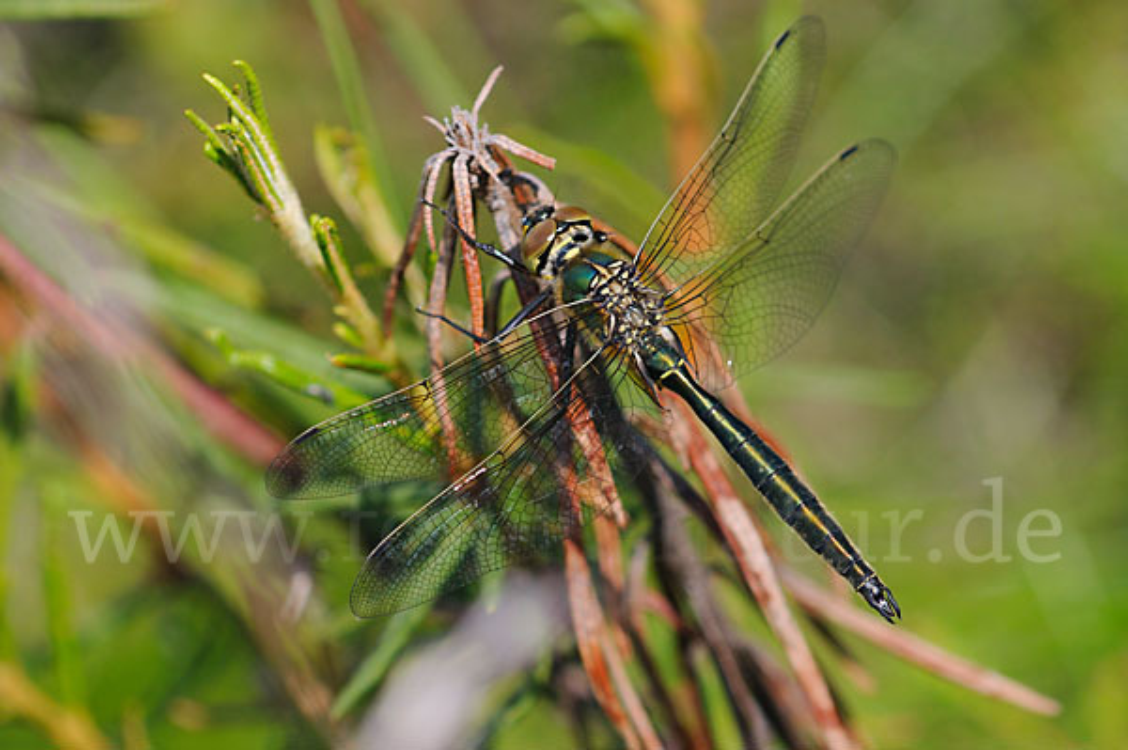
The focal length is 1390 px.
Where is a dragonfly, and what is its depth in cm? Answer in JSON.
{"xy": [617, 339], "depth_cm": 14.5}
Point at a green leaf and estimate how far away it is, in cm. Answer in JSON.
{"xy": [284, 373], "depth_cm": 11.3}
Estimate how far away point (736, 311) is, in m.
0.15
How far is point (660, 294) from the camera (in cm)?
15.4
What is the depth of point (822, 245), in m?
0.15
